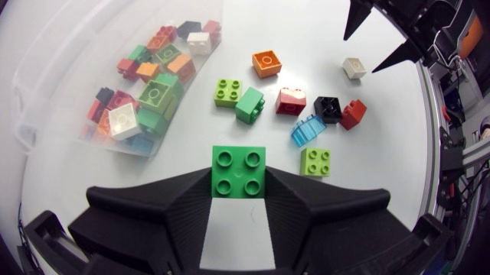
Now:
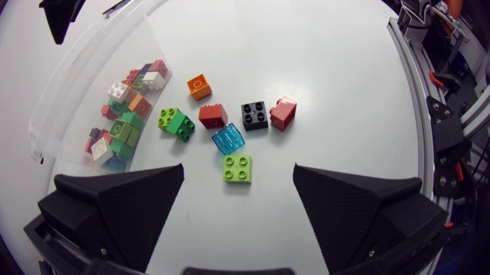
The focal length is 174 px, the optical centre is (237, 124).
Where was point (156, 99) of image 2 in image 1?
[201, 65]
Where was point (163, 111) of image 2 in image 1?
[223, 81]
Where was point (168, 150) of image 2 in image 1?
[225, 130]
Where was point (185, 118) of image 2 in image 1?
[261, 98]
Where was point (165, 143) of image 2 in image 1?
[220, 122]
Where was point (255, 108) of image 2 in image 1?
[331, 103]
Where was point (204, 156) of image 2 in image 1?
[275, 144]
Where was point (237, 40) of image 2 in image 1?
[296, 25]
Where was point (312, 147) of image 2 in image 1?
[368, 149]
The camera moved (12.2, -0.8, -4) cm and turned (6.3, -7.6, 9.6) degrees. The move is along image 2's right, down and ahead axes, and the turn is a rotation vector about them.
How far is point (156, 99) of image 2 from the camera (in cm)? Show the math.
Match in image 1: (201, 65)
Lens distortion: too large to triangulate
Depth by eye: about 30.1 cm
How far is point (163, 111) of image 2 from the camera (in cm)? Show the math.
Match in image 1: (223, 81)
Lens distortion: too large to triangulate
Depth by eye: about 26.0 cm
